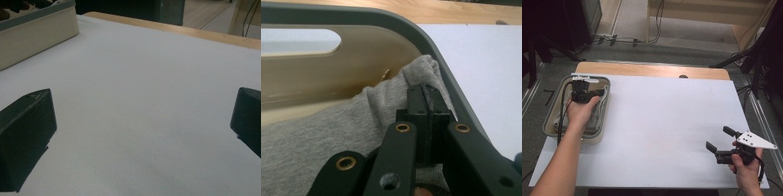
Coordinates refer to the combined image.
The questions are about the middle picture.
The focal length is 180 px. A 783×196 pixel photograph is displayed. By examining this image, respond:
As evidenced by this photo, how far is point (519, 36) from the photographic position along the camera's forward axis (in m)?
0.349

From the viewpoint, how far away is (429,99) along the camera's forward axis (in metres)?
0.094

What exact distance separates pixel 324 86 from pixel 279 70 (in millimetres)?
37

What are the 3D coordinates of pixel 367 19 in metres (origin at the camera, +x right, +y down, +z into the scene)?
(-0.016, -0.054, 0.122)

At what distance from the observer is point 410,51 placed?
140 mm

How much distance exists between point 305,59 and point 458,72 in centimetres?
19.2

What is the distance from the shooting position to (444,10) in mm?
361

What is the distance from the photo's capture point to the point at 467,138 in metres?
0.066

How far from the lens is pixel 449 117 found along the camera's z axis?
81 millimetres

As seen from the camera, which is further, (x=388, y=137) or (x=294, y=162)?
(x=294, y=162)

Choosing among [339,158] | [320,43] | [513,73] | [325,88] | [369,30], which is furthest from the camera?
[513,73]

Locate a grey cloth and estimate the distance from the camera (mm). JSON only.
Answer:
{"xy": [303, 138], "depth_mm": 132}

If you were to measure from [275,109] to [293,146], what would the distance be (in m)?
0.047

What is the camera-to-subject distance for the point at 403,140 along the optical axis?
2.59 inches

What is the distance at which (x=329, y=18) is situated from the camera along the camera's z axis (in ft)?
0.373

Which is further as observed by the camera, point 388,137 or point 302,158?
point 302,158

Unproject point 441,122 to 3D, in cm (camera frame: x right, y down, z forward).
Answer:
(2.3, 1.2, 8.1)

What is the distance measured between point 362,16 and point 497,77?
0.758 ft
